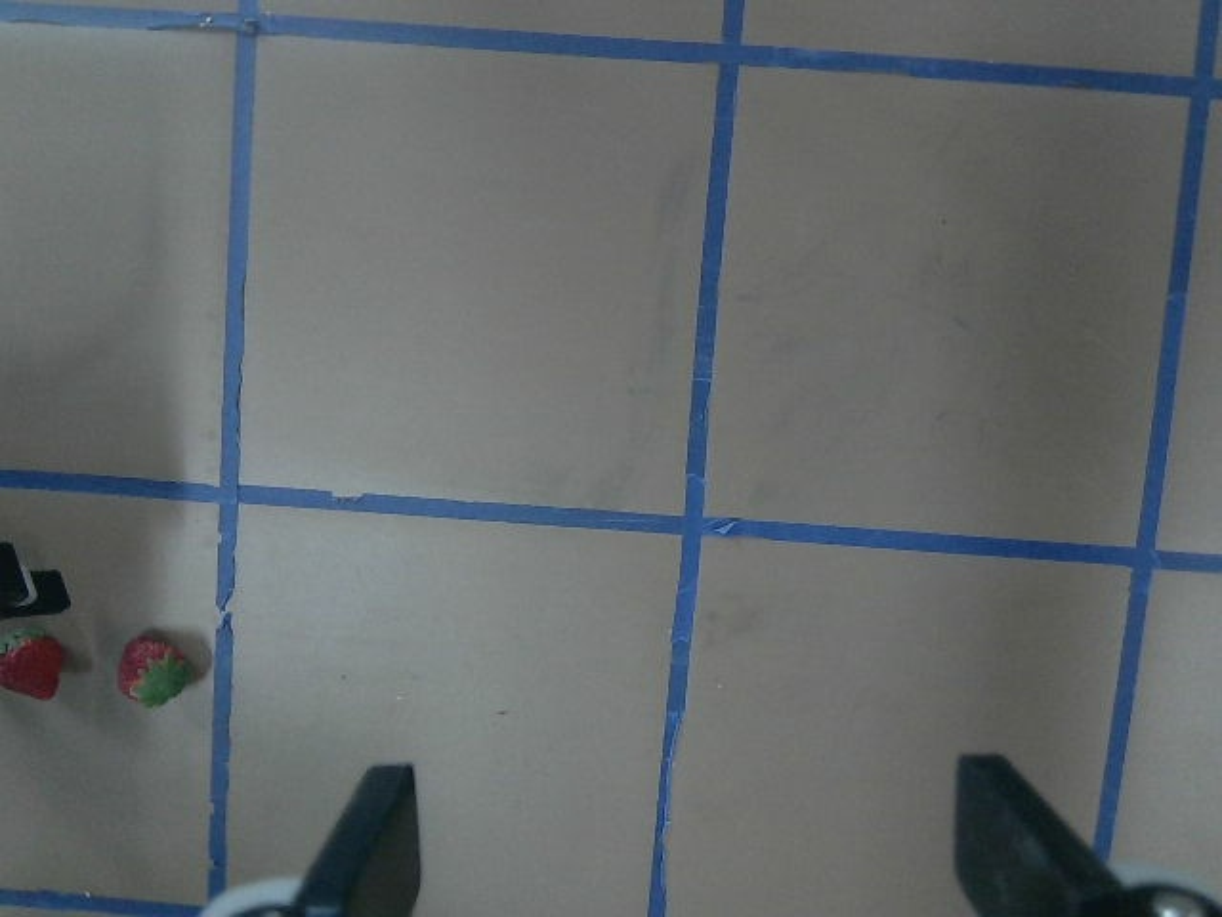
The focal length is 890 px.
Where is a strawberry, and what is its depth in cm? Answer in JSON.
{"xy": [31, 658], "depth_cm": 45.2}
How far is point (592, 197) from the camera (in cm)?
44.6
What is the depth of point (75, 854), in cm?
48.8
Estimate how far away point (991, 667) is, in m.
0.47
